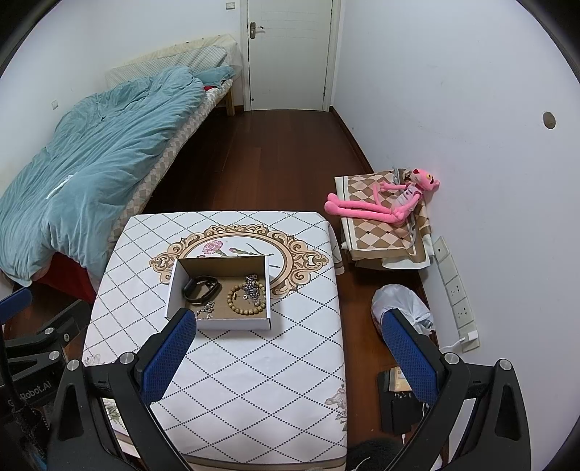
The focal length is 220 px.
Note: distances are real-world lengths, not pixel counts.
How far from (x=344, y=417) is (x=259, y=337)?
0.701ft

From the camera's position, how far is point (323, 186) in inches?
52.18

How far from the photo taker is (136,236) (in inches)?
19.66

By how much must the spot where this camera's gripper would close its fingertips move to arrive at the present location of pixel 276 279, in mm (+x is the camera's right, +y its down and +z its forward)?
(-26, 30, 317)

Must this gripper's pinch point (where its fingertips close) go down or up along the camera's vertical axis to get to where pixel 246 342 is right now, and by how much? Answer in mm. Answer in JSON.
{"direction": "down", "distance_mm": 135}

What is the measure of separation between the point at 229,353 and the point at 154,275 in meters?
0.249

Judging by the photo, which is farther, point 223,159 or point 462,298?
point 223,159

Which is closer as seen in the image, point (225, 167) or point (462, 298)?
point (462, 298)

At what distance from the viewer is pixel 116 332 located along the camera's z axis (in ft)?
1.137

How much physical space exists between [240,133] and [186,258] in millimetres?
1699

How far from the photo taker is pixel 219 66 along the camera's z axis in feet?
4.814

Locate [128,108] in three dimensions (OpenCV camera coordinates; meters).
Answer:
(-1.136, -0.976, 1.045)

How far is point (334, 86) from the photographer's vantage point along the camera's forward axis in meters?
1.874

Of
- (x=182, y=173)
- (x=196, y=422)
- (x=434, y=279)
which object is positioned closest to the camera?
(x=196, y=422)

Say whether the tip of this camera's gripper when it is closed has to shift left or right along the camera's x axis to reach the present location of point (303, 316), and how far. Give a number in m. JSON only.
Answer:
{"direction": "right", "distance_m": 0.027}

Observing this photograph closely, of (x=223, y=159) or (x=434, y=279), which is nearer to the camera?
(x=434, y=279)

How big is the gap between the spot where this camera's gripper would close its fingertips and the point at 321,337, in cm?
28.6

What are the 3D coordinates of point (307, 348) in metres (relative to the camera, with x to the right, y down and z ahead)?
(0.034, 0.181, 0.366)

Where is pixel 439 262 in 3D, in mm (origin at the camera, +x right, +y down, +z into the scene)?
(581, 64, 720)

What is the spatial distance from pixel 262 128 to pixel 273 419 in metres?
2.039

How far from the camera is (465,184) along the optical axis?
54.3cm

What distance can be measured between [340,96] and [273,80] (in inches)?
27.09

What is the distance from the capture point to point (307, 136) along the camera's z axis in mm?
1717

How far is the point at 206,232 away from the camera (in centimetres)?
51.2

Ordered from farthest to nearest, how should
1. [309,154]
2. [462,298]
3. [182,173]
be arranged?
1. [309,154]
2. [182,173]
3. [462,298]

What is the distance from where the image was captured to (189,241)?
494 millimetres

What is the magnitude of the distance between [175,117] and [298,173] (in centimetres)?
83.5
